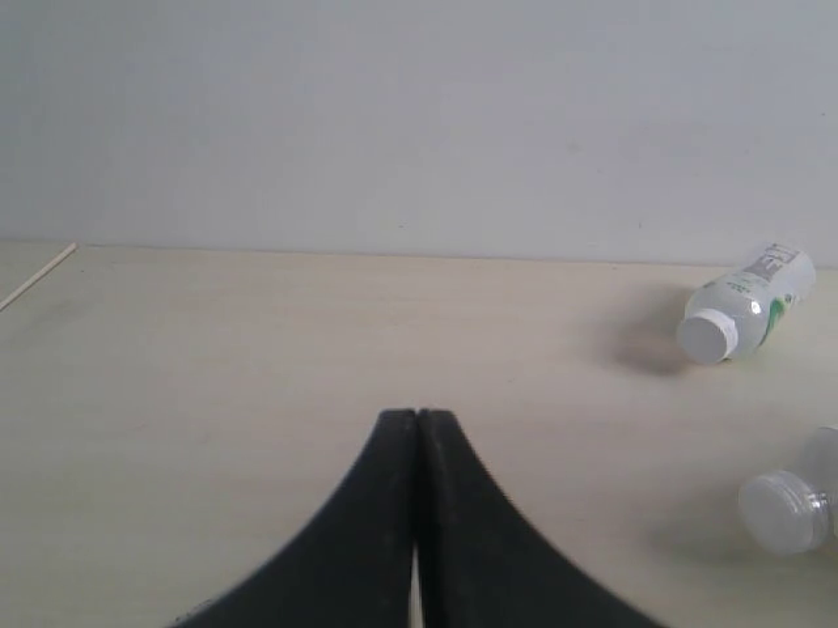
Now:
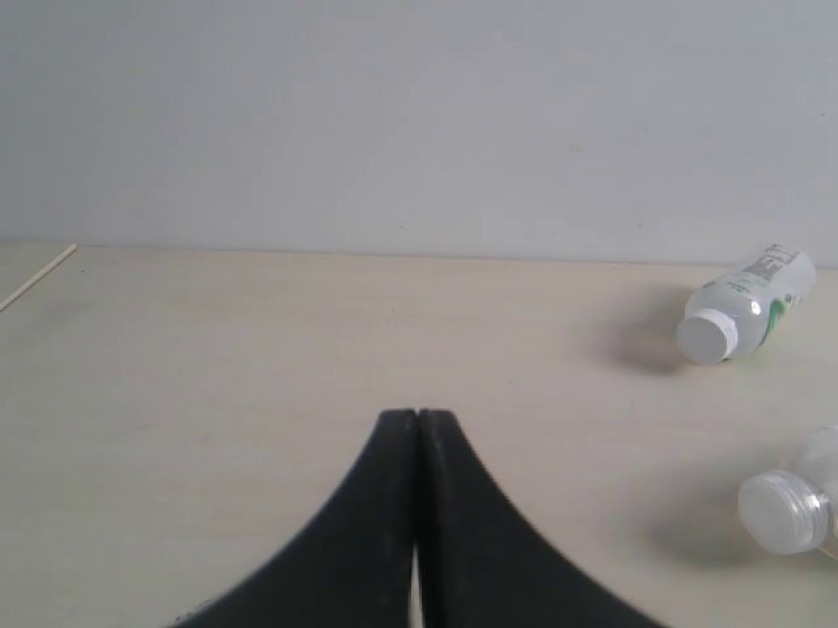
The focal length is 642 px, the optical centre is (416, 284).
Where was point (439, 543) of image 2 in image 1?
on the gripper
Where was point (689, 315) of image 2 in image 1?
[689, 316]
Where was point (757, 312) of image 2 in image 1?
[757, 311]
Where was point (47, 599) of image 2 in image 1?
[48, 600]
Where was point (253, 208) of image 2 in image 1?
[253, 208]
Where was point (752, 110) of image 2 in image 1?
[752, 110]
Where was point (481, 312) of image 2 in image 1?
[481, 312]
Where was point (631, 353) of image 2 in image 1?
[632, 353]
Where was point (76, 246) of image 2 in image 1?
[76, 246]
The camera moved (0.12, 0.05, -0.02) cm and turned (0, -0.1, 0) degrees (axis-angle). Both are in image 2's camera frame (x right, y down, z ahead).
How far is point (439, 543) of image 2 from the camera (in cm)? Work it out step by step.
In image 1: it moves with the camera, so can't triangulate
Depth ~ 7.8 cm
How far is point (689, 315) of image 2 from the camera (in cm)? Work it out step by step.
In image 1: (689, 316)
Lens distortion: small
Corrected for the turn = (689, 316) rotated by (0, 0.1, 0) degrees = (690, 316)
Shift in x = 690 - 689 = 1 px, too small to triangulate
Depth ~ 49.9 cm
